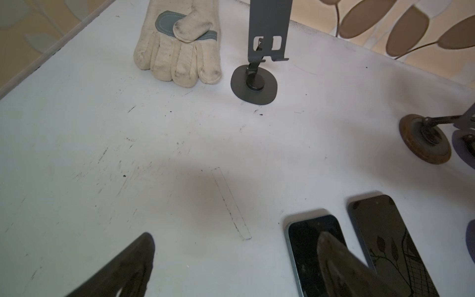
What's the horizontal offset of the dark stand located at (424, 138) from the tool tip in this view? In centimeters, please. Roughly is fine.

Just about 33cm right.

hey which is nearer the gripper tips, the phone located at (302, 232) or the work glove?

The phone is nearer.

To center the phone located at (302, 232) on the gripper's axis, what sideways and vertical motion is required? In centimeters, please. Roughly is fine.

Move the gripper 8cm right and 9cm down.

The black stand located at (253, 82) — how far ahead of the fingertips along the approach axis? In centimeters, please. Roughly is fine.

Still 24cm.

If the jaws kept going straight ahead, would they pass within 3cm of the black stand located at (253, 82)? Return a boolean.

false

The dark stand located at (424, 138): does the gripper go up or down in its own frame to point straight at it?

You'd move down.

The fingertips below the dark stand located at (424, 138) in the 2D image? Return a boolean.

True.

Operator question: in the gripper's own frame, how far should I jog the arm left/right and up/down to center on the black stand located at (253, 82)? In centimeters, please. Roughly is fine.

Move 3cm right and 5cm up.

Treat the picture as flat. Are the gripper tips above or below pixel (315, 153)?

In the picture, the gripper tips are below pixel (315, 153).

